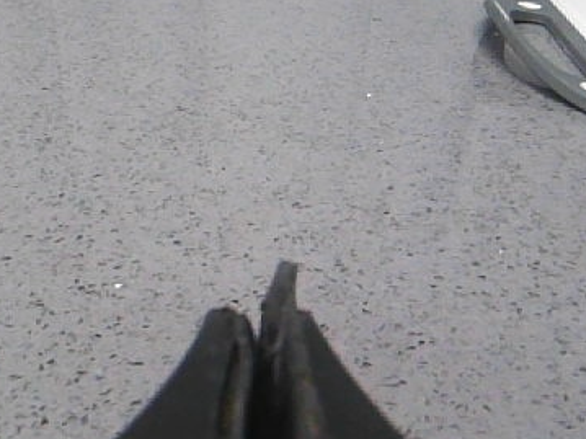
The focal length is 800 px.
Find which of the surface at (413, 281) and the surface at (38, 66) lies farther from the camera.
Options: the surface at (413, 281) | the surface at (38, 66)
the surface at (38, 66)
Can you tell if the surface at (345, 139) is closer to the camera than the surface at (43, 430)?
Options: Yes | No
No
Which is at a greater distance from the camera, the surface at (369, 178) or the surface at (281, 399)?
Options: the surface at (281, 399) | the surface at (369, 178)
the surface at (369, 178)
